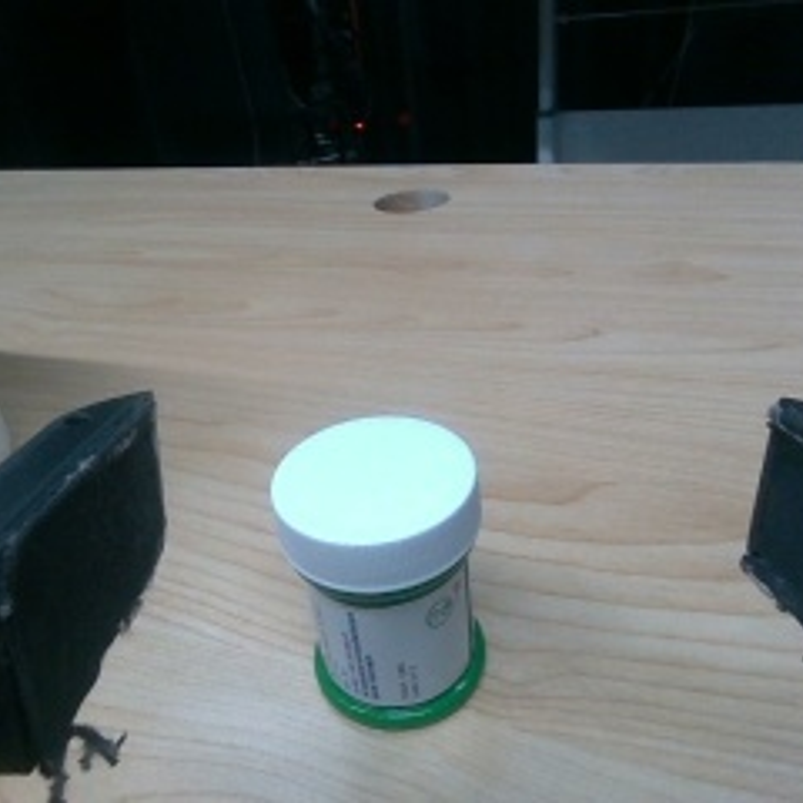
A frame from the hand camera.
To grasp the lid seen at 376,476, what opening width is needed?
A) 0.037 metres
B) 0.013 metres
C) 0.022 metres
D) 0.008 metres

A

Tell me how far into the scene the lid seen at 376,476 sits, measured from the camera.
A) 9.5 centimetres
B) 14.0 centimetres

B

